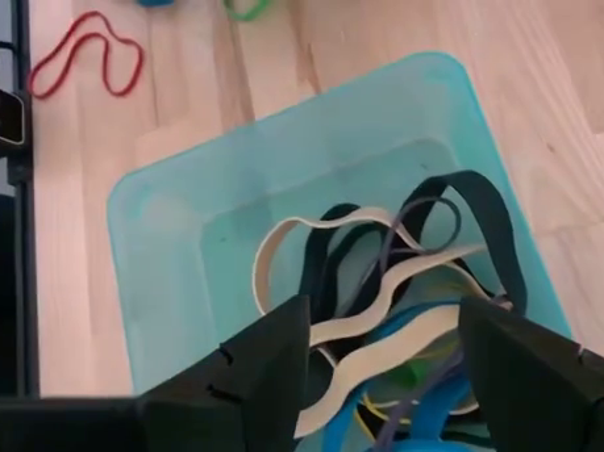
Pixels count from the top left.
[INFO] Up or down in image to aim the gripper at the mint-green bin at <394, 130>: up
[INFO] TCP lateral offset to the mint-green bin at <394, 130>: 2 cm right
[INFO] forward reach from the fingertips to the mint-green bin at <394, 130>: 16 cm
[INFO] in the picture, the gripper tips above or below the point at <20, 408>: above
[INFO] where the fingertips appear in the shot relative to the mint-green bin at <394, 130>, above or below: below
